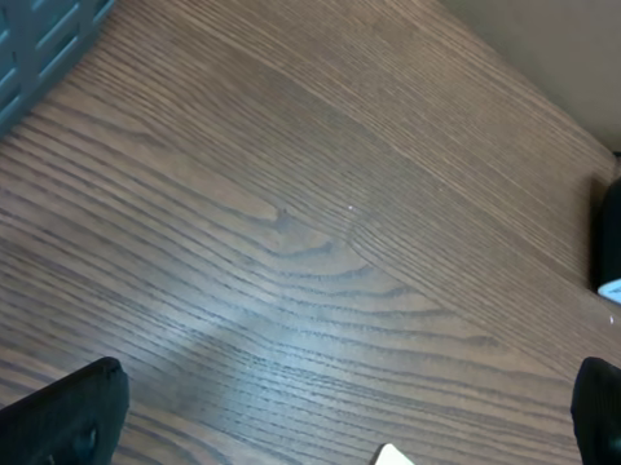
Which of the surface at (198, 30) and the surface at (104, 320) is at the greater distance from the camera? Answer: the surface at (198, 30)
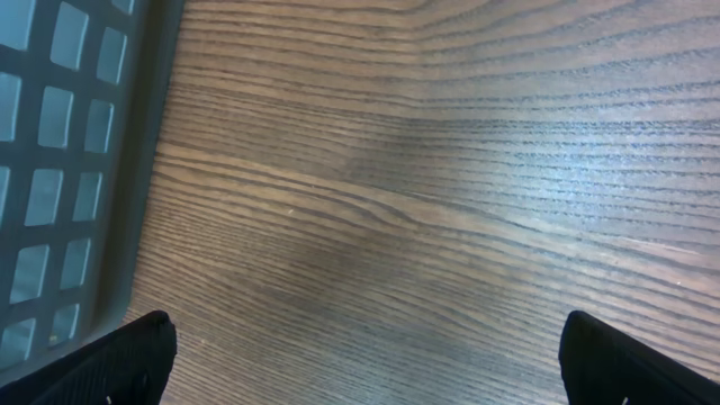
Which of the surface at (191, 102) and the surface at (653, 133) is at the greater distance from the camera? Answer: the surface at (191, 102)
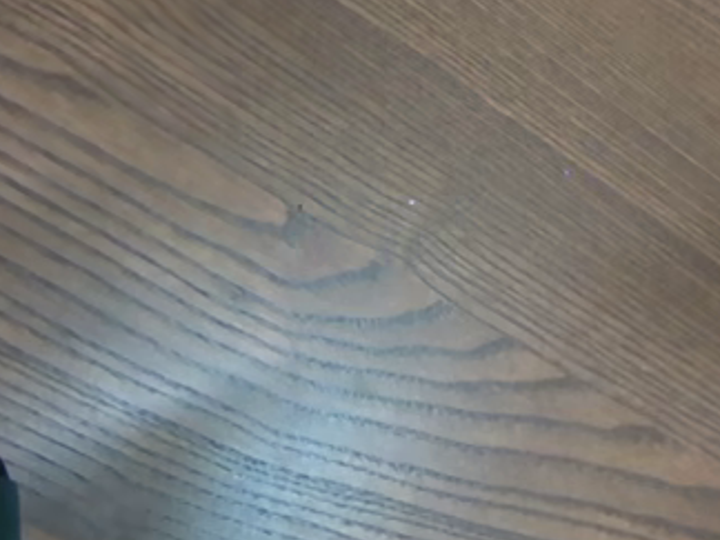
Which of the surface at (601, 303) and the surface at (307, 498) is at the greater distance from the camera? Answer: the surface at (601, 303)
